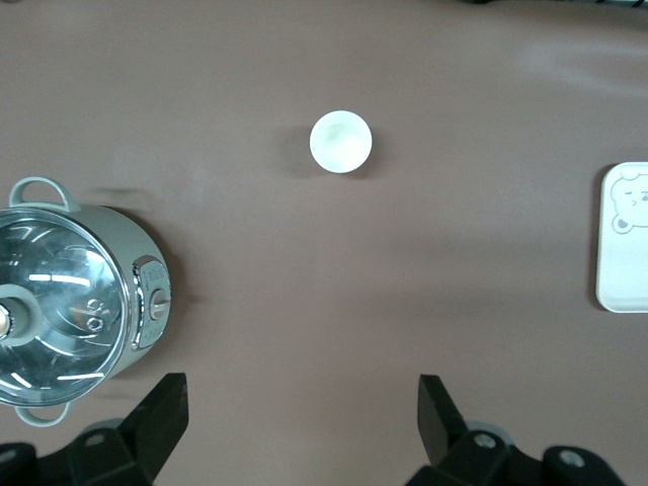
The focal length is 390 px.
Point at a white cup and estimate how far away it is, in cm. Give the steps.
Location: (340, 136)
Edge pixels: (310, 141), (372, 141)
Size in the image = 372 - 310 = 62 px
Physical size: about 8.0 cm
Distance = focal length * physical size / size in the image = 390 * 8.0 / 62 = 50.3 cm
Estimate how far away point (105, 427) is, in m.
0.11
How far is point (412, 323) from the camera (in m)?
0.59
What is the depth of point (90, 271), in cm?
53.4
